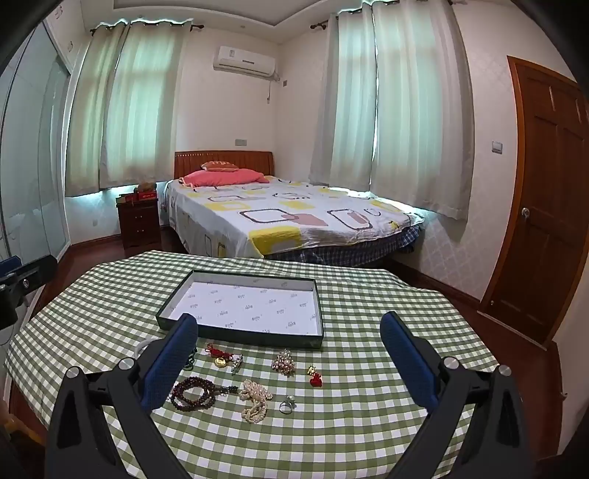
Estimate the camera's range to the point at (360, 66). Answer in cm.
151 cm.

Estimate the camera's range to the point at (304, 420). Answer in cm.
25 cm.

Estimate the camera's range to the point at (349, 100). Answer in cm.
175 cm.

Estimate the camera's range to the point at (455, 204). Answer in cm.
124 cm.

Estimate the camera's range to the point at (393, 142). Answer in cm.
154 cm.

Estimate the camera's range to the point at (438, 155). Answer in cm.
127 cm.

